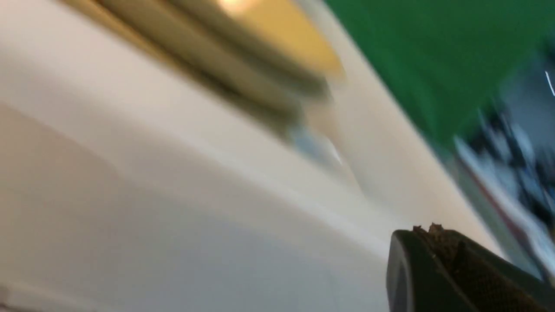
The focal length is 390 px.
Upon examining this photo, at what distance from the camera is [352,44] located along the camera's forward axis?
1.464 ft

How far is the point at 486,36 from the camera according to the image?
0.778m

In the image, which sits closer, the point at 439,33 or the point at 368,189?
the point at 368,189

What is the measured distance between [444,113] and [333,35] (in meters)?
0.509

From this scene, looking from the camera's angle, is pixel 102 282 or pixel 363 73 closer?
pixel 102 282

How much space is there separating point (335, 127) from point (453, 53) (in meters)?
0.505

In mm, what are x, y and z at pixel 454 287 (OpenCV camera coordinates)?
(38, 27, 85)

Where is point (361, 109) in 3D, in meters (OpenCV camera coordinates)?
(0.083, -0.052, 0.396)

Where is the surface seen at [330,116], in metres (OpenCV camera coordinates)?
(0.057, -0.048, 0.430)

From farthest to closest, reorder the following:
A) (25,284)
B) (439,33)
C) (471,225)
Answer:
(439,33) → (471,225) → (25,284)

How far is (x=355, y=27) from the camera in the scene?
0.718 meters

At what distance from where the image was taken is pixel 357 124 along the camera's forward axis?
0.393 meters

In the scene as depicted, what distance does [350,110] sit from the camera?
407 millimetres

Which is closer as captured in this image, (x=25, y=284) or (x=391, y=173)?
(x=25, y=284)

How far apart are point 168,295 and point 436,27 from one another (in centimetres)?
72.2

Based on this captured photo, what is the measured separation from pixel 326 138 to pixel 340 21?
1.222ft

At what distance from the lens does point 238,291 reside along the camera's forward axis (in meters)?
0.216

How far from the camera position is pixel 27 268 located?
0.185m

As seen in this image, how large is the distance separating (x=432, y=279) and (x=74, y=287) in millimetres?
181

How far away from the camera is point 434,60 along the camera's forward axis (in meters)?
0.792

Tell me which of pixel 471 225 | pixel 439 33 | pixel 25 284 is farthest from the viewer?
pixel 439 33

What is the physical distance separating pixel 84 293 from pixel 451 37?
777mm

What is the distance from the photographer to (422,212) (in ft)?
0.999
